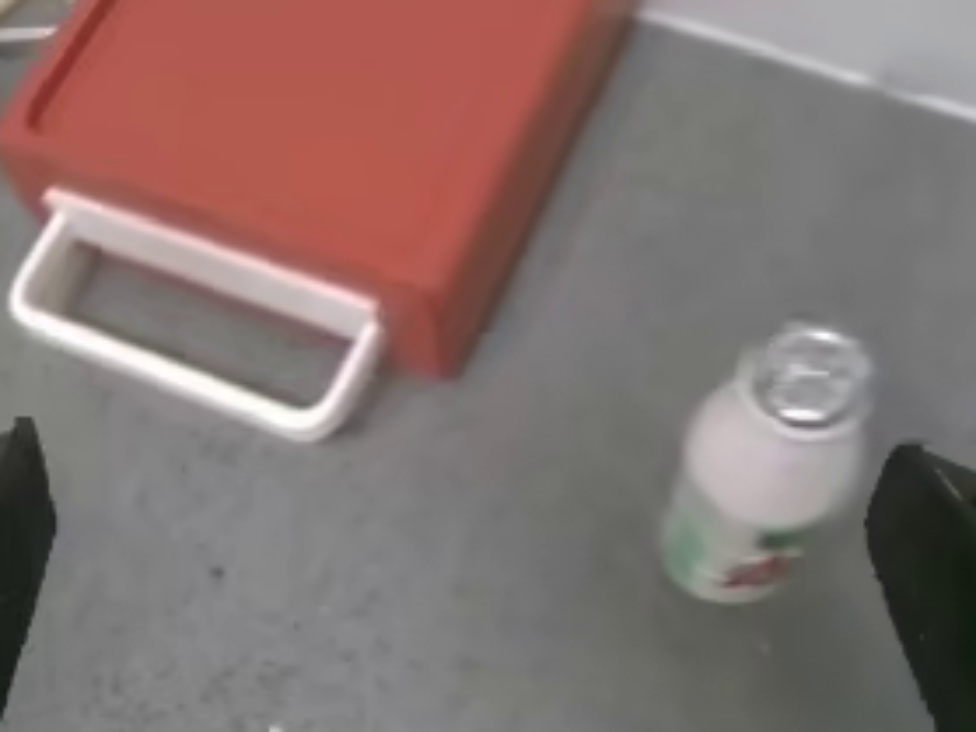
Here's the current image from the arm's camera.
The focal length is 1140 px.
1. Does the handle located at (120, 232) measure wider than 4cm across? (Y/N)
Y
